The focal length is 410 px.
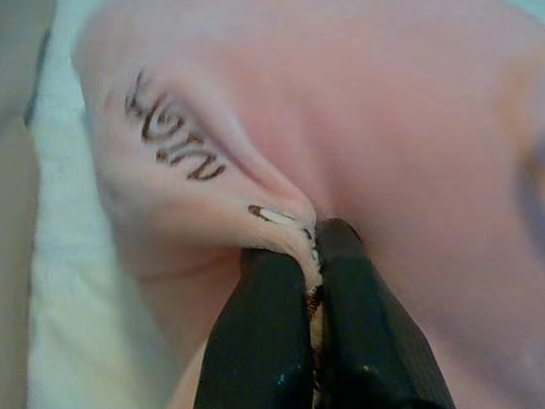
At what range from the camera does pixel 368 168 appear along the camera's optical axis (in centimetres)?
9.7

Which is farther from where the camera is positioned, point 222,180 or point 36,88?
point 36,88

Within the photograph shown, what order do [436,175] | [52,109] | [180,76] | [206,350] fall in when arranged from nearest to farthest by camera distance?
[206,350] < [436,175] < [180,76] < [52,109]

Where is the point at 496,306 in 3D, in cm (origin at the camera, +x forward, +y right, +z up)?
(8.1, 4.5, -2.0)

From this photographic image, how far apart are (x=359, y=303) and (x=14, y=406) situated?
0.625 ft

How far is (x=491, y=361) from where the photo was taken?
3.11 inches

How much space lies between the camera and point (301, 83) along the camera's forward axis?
0.112 m

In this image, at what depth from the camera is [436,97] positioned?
0.103 m

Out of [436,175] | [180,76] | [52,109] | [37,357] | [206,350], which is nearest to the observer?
[206,350]

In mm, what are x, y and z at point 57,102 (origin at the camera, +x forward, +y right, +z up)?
(407, -214, 101)

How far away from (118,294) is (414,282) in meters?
0.188

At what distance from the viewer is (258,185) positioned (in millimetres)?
97

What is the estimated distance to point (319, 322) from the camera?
7.1 centimetres

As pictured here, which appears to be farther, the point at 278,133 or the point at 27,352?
the point at 27,352

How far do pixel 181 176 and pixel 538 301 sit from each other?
8.2 centimetres

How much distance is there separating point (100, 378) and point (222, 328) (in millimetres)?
166

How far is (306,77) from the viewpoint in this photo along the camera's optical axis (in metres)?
0.113

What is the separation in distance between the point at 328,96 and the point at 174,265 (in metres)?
0.060

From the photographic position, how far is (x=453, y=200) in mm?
91

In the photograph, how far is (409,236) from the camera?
9.1cm

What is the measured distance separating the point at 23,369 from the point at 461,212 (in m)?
0.208

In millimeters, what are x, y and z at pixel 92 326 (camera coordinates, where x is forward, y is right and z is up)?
(216, -95, -64)

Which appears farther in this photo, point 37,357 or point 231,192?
point 37,357
